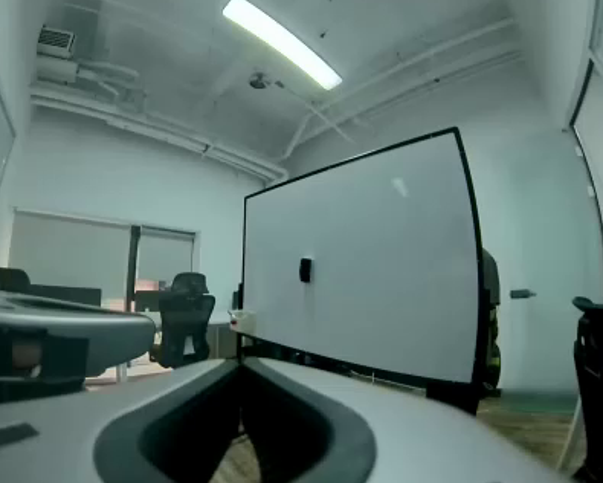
distance camera to the point at (125, 288) - 2.07 meters
line length the point at (226, 216) to the point at (261, 233) - 2.05 meters
spatial distance the point at (90, 113) to the point at (125, 288) - 1.96 meters
direct distance the point at (40, 116)–the point at (183, 175) - 1.94 meters
the point at (40, 116) depth estimate - 1.30 meters
the point at (90, 113) distance from viewpoint - 1.49 meters
lens-to-point at (183, 175) distance - 2.69 meters
sensor-to-point at (226, 216) distance - 3.17 meters
